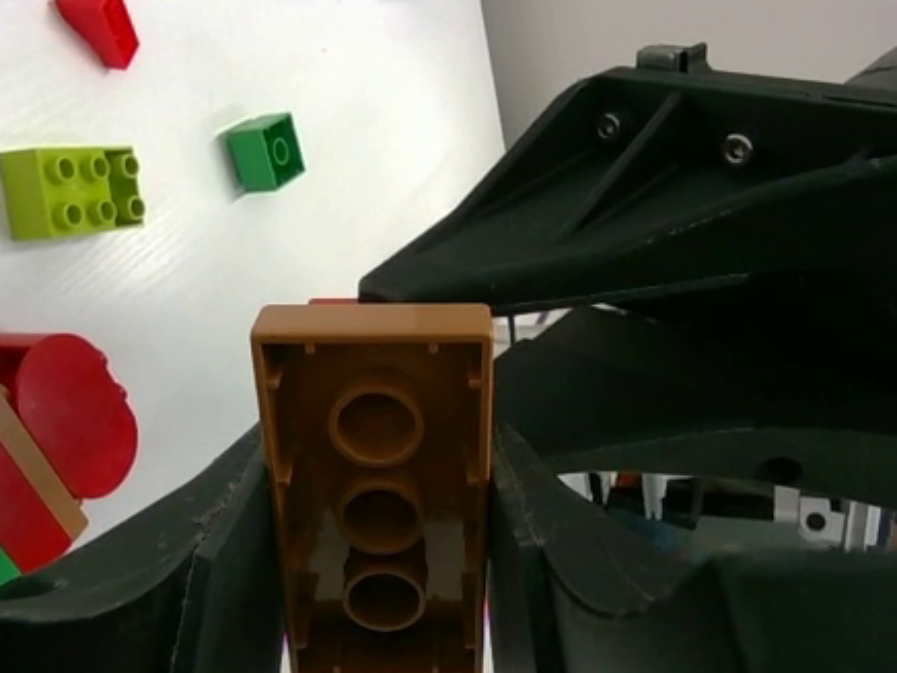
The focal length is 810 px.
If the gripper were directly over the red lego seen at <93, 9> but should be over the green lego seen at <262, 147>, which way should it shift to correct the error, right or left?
right
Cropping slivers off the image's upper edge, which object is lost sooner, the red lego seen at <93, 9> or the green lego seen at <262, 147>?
the red lego
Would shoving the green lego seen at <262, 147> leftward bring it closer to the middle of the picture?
no
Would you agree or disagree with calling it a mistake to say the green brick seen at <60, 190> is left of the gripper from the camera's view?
disagree
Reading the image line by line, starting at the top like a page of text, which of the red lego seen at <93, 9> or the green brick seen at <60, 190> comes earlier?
the red lego
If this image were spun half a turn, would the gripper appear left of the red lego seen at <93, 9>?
yes
